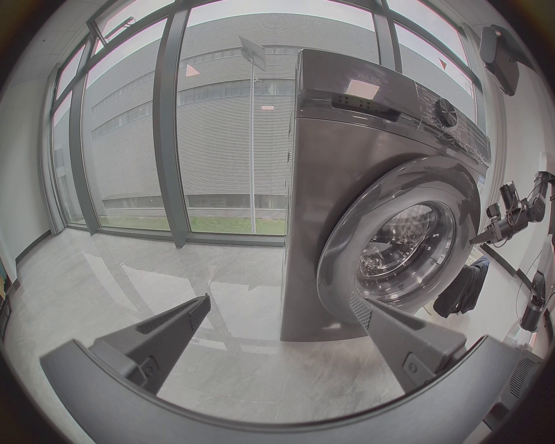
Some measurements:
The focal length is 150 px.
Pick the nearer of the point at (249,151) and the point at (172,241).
the point at (249,151)
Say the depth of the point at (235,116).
roughly 0.806 metres
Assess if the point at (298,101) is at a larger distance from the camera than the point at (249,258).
nope
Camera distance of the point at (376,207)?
roughly 0.219 metres
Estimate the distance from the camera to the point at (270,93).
roughly 0.738 metres
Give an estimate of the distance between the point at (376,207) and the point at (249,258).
roughly 0.888 metres
